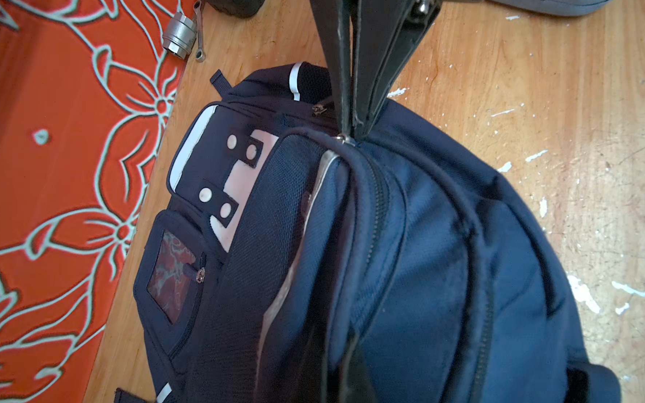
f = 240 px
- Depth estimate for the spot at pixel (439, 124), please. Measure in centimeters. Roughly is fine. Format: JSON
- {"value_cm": 27}
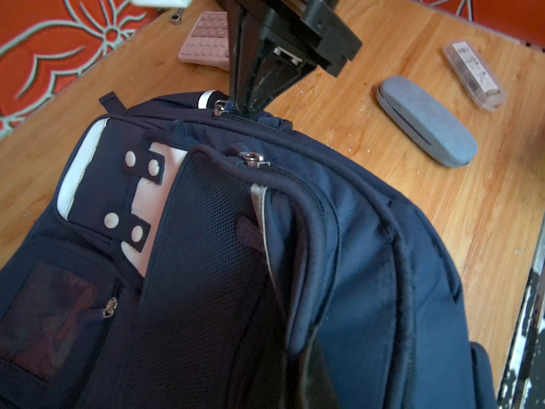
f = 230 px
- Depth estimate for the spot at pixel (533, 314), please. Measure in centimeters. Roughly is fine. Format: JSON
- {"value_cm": 24}
